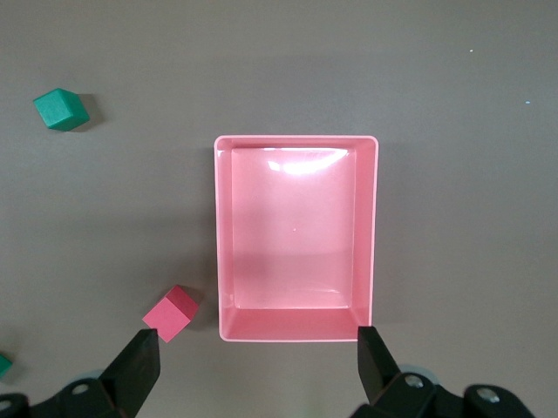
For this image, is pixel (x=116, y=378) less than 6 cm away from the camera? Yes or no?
no
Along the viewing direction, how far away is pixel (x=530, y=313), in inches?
24.6
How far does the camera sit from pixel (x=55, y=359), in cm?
64.5
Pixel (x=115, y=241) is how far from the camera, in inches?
24.1
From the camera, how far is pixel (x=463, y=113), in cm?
57.3
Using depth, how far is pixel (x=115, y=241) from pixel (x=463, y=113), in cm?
65.4
